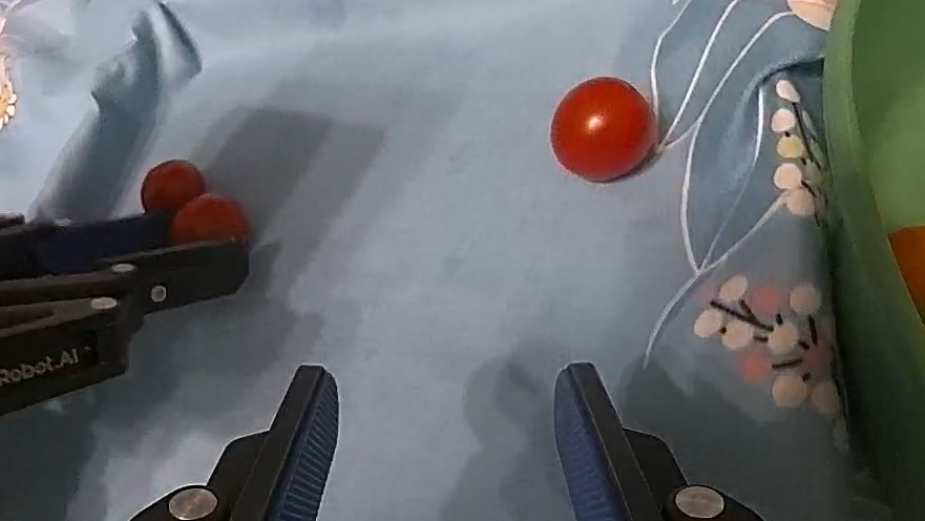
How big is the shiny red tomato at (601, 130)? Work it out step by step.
Actual size ≈ 3.1 cm
Edge pixels: (560, 161), (644, 98)
Size in the image = √((644 − 560)² + (161 − 98)²) = 105 px
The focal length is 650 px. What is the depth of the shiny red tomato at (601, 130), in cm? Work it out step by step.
Depth = focal length × actual size ÷ size in the image = 650 × 3.1 ÷ 105 = 19.2 cm
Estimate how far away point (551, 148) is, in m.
0.21
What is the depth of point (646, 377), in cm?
14.9
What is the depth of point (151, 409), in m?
0.20
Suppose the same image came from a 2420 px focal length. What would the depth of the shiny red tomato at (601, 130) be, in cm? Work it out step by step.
Depth = focal length × actual size ÷ size in the image = 2420 × 3.1 ÷ 105 = 71.4 cm
